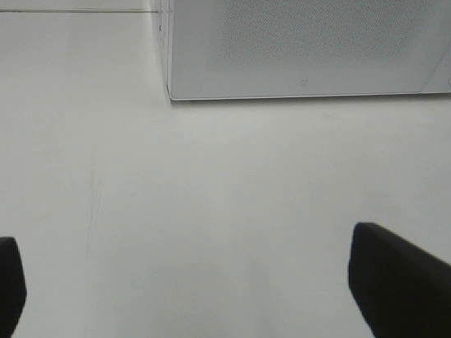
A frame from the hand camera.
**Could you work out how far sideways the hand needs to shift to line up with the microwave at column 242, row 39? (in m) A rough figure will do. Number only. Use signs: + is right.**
+0.07

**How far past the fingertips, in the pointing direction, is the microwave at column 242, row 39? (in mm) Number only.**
387

